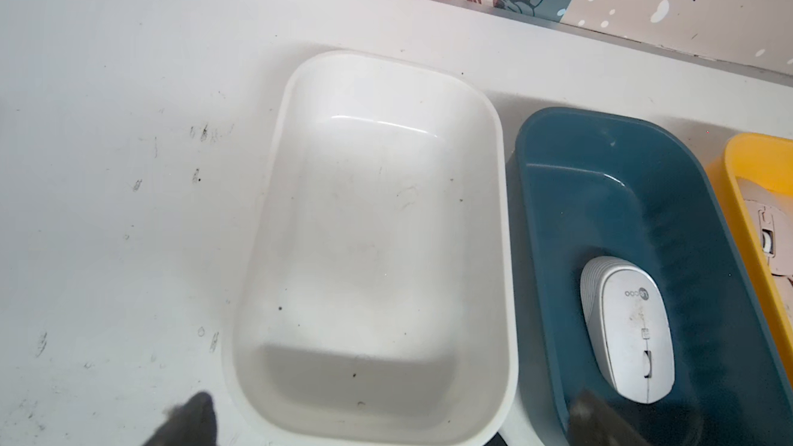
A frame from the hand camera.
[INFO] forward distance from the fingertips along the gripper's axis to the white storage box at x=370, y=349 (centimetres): 13.6
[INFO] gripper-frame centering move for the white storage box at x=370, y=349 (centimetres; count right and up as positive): -1.3, -13.4
